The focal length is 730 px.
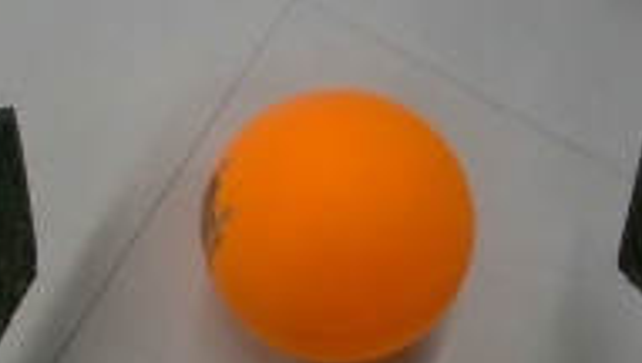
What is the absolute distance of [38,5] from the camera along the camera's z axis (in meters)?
0.138

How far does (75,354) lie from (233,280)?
0.035m

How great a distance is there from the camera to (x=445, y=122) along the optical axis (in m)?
0.147

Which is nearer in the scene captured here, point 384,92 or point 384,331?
point 384,331

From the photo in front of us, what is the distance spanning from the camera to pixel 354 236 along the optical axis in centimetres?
9.2

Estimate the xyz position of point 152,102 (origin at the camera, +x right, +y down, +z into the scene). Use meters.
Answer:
(-0.031, -0.015, 0.135)

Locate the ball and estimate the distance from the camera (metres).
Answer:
(341, 223), 0.092 metres

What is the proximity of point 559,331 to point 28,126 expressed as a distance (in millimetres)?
102

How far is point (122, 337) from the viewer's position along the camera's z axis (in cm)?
11.6

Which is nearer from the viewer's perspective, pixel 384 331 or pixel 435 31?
pixel 384 331

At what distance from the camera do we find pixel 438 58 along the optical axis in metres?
0.153

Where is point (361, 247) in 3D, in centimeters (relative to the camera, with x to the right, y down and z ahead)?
(0.5, 0.8, 9.2)

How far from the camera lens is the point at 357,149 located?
0.096 metres

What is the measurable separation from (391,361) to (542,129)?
0.059 m

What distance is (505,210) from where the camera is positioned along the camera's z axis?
0.141 m

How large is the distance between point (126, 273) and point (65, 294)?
1.0 cm

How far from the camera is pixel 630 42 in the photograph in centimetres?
16.6
